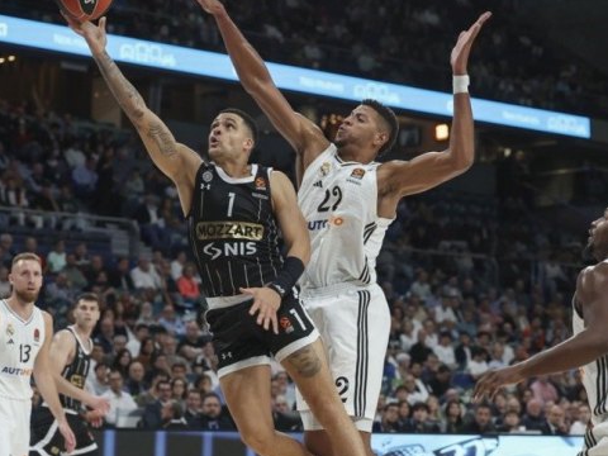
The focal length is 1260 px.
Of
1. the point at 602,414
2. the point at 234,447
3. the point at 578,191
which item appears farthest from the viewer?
the point at 578,191

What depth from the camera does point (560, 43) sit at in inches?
1159

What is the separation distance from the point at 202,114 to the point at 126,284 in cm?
864

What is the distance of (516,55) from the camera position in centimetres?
2689

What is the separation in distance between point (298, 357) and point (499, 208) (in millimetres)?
21938

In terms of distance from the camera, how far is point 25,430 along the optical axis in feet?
27.4

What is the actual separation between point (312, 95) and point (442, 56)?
425cm

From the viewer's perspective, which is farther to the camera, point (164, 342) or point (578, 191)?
point (578, 191)

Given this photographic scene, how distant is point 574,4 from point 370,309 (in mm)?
25395

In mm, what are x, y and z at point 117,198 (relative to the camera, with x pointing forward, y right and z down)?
(20219, -3004, -478)

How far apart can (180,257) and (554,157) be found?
43.5 feet

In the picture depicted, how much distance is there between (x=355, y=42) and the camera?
943 inches

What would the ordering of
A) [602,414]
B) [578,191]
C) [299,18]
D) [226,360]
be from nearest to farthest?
1. [602,414]
2. [226,360]
3. [299,18]
4. [578,191]

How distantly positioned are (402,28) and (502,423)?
38.2 ft

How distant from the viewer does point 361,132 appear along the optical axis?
670 centimetres

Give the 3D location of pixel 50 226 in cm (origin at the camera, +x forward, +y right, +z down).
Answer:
(1874, -379, -3)

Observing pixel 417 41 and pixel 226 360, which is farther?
pixel 417 41

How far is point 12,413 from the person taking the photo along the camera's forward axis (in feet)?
27.1

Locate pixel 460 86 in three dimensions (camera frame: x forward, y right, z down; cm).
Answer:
(646, 80, -72)

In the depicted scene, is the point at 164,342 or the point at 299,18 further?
the point at 299,18

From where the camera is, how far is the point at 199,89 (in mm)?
25204

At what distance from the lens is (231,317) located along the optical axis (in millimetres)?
5964

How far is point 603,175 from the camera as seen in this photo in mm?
28445
